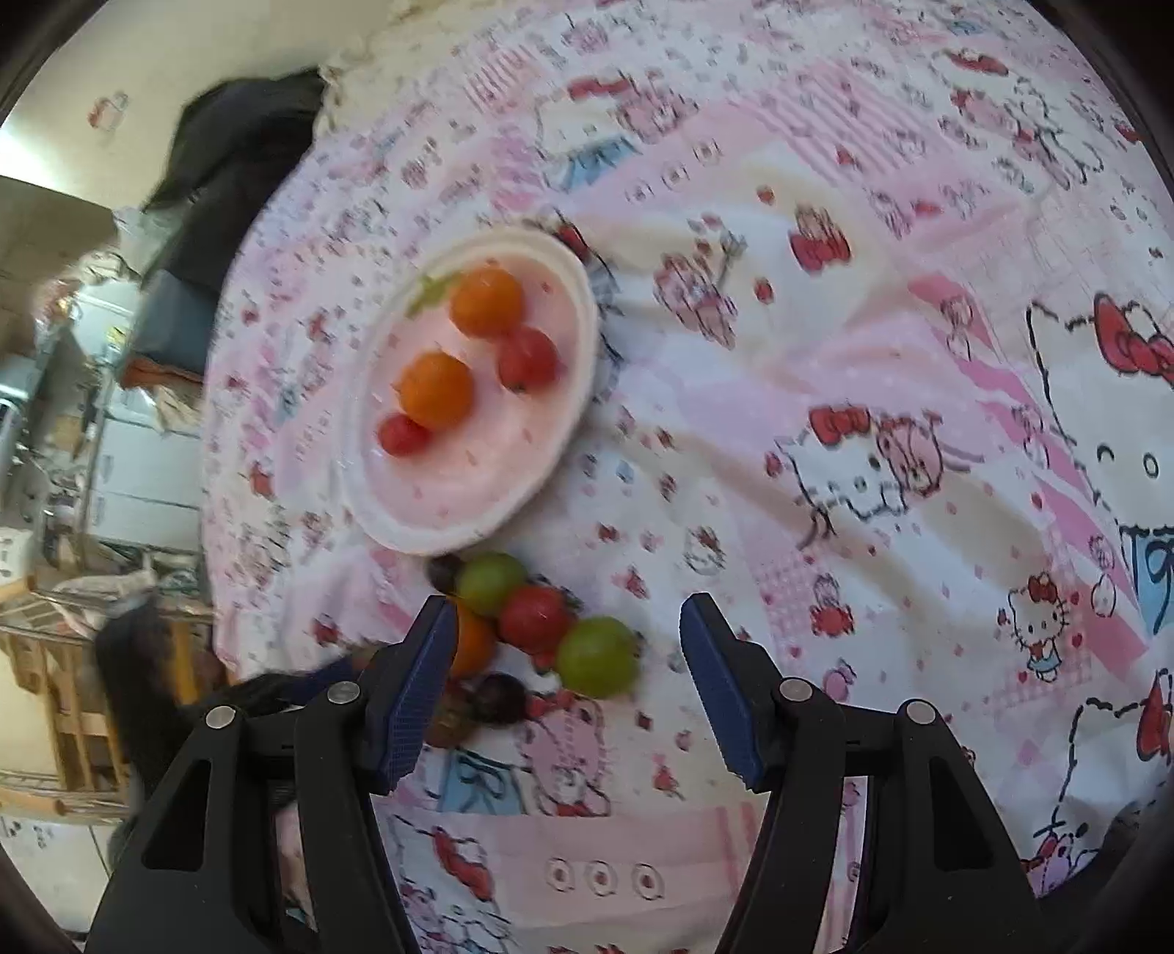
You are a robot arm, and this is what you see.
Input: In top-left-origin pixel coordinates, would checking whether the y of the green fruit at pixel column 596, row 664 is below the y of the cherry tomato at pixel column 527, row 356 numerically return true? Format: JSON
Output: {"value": "no"}
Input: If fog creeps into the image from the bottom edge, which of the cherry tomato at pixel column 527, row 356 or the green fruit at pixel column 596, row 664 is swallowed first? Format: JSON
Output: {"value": "the green fruit"}
